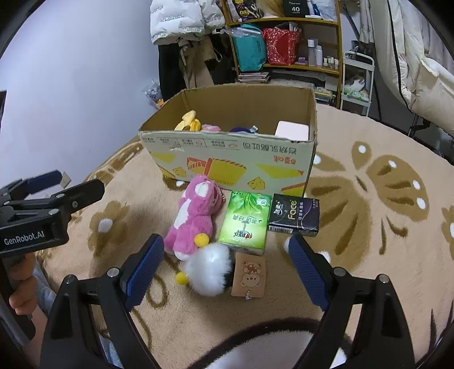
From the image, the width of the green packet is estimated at 5.1cm.
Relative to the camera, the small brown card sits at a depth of 17.5cm.
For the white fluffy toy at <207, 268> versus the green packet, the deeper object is the green packet.
